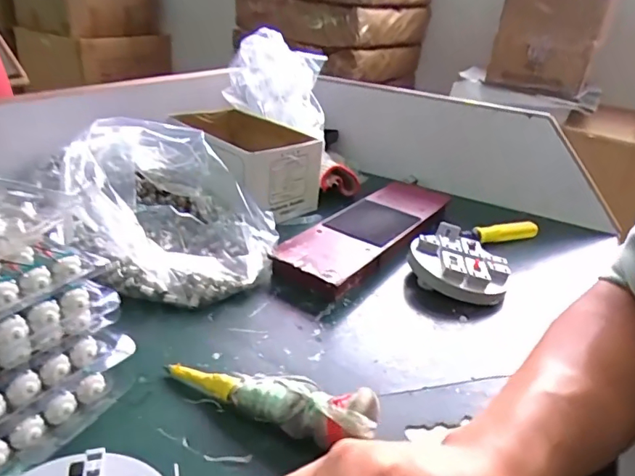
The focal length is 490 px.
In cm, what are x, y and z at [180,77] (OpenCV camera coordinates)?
(-18.8, -22.1, 67.7)

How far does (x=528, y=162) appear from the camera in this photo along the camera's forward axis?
977 millimetres

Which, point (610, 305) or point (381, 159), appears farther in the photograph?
point (381, 159)

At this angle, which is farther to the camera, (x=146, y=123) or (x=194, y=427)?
(x=146, y=123)

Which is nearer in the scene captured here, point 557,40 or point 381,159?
point 381,159

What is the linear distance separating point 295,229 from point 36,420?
1.142 feet

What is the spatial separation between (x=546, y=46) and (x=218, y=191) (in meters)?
1.251

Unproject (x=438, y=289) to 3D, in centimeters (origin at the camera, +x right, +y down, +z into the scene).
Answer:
(11.7, 5.0, 47.8)

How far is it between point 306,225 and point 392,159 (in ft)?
1.160

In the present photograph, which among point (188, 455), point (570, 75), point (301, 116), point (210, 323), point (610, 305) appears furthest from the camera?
point (570, 75)

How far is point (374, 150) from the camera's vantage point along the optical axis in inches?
34.05

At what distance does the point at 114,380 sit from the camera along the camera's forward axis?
0.339 m

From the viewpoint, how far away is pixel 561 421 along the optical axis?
265 mm

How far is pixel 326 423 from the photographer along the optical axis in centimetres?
29.6

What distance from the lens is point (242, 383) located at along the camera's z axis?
331 millimetres

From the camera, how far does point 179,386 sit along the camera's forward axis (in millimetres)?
352

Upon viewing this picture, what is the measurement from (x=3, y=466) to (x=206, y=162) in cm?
32.4

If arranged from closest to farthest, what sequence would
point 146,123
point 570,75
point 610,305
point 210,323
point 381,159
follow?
point 610,305 < point 210,323 < point 146,123 < point 381,159 < point 570,75

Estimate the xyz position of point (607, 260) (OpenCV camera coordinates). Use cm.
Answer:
(37.3, 2.9, 63.6)

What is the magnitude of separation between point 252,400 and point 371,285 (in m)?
0.205

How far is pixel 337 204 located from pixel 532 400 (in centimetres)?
42.2

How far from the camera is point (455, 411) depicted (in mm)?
351

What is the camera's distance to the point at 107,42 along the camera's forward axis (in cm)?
212.4
